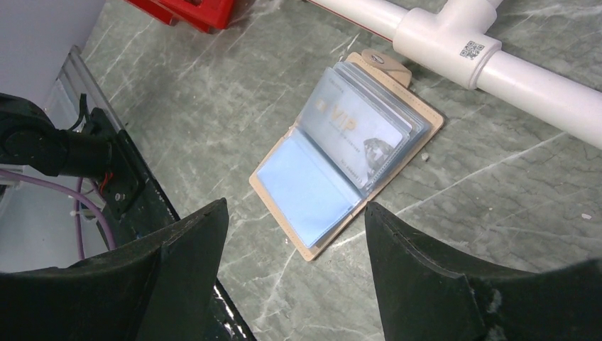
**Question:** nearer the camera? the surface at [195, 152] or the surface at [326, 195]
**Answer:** The surface at [326, 195].

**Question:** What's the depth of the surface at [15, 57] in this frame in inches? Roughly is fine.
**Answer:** 22 inches.

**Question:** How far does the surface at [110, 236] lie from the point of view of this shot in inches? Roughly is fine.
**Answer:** 17 inches.

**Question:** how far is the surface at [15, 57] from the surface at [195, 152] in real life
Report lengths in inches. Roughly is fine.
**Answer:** 18 inches.

